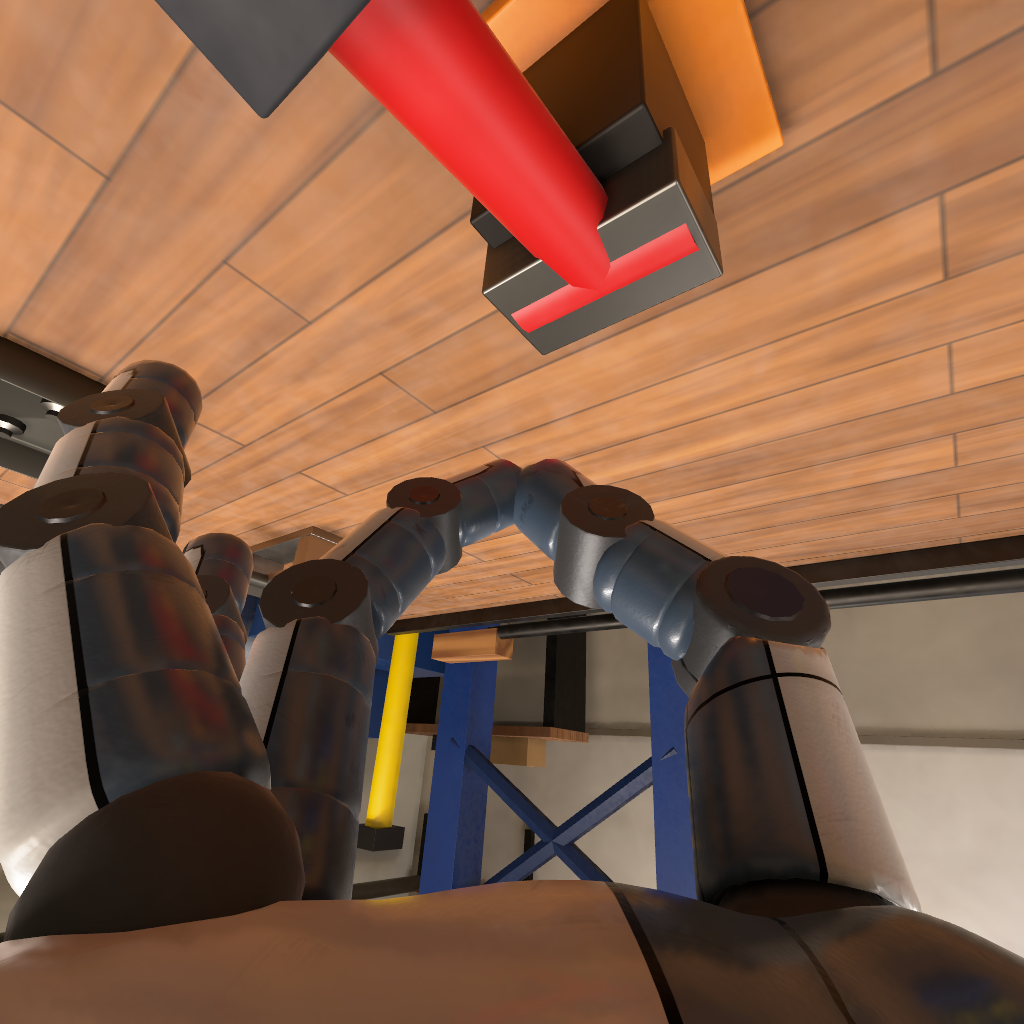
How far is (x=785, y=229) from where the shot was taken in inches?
16.43

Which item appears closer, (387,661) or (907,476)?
(907,476)

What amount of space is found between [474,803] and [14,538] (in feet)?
11.51

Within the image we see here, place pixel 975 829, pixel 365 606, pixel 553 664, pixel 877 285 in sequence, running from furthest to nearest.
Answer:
pixel 553 664
pixel 975 829
pixel 877 285
pixel 365 606

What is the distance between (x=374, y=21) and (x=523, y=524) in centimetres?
16.2

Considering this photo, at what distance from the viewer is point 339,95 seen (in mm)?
353

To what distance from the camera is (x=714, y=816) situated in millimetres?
66

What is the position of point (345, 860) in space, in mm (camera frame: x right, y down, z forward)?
(-19, 40, 63)

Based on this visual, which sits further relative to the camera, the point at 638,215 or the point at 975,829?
the point at 975,829

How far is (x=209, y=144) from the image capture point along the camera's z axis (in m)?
0.39

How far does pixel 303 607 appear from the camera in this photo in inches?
3.44

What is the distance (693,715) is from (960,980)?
0.150 ft

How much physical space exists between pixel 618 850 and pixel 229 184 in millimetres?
4712

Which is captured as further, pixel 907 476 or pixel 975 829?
pixel 975 829

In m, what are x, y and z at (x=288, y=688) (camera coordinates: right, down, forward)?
(-0.031, 0.024, 0.074)

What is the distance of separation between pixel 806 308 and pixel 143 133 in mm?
543

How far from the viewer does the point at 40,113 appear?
376mm

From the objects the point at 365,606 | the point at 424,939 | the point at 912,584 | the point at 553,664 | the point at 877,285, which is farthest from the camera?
the point at 553,664

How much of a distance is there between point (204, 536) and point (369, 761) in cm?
552.1

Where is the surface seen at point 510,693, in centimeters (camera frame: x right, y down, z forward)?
(-1.4, 172.3, 513.0)

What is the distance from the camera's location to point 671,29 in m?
0.29

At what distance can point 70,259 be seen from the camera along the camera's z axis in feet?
1.61

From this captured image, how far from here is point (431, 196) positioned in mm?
412
